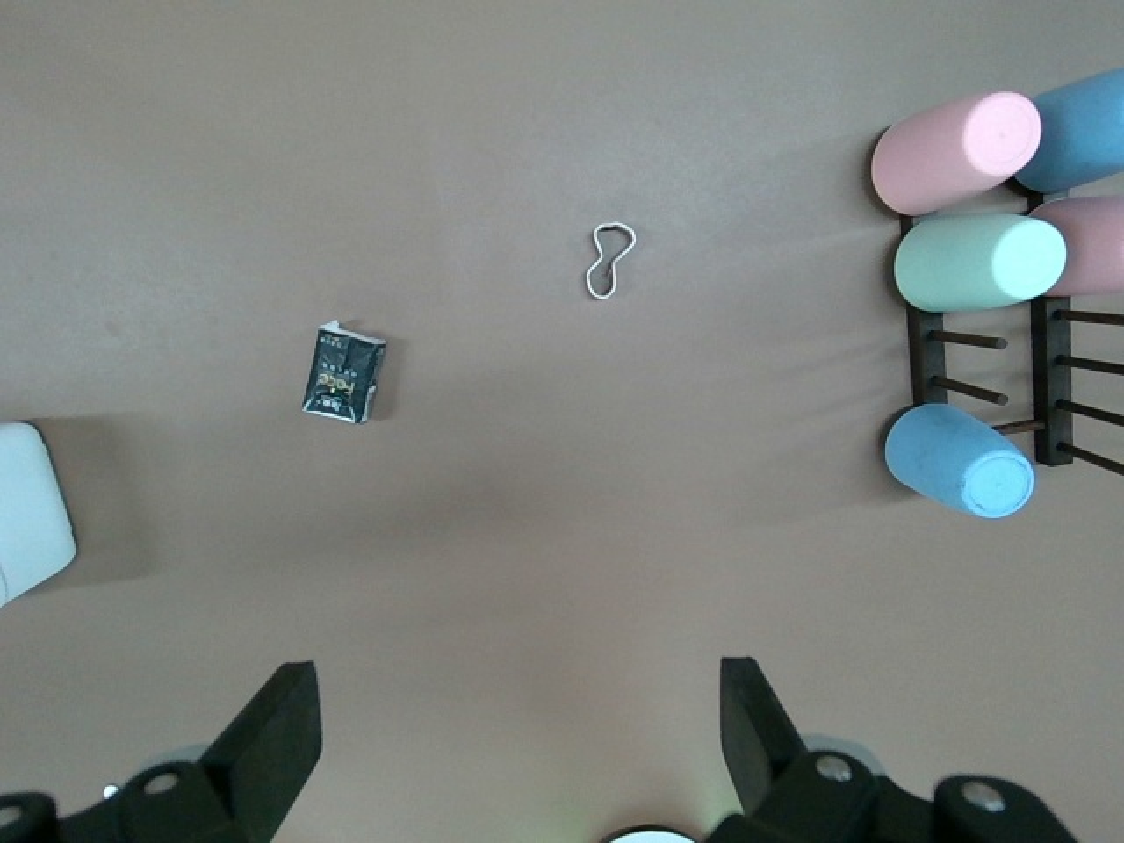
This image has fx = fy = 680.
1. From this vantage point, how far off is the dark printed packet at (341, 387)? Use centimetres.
58.3 cm
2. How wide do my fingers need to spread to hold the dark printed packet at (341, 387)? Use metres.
0.055 m
